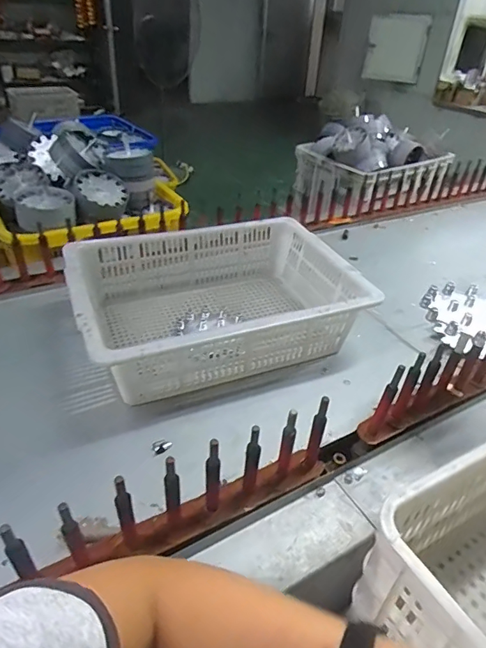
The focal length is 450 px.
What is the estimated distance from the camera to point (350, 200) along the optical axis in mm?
1294

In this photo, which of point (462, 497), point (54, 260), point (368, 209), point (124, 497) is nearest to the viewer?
point (124, 497)

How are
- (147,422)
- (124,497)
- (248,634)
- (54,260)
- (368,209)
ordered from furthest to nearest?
(368,209)
(54,260)
(147,422)
(124,497)
(248,634)

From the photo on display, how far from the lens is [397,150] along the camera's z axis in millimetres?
1978

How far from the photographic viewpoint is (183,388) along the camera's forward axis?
74.0 cm

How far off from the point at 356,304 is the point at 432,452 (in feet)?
0.859

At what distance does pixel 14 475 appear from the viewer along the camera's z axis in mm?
624

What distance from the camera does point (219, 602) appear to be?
1.010ft

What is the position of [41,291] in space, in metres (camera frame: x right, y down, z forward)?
(-0.436, -0.070, 0.984)

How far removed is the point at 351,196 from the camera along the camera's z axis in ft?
4.233

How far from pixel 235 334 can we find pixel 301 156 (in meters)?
1.652

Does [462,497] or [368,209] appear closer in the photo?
[462,497]

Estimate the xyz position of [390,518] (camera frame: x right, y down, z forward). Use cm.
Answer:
(15.7, 20.6, 46.7)

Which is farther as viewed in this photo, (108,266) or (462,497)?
(108,266)

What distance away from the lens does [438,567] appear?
695mm

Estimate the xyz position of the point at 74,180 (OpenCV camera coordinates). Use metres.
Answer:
(-0.532, -0.454, 1.438)

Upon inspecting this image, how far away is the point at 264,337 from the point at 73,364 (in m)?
0.353

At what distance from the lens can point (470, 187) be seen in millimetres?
1480

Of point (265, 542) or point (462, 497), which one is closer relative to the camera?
point (265, 542)

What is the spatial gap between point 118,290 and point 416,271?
756mm

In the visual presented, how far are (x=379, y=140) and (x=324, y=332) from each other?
4.835 ft

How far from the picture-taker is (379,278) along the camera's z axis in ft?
3.569

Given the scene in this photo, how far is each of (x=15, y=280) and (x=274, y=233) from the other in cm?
58.3
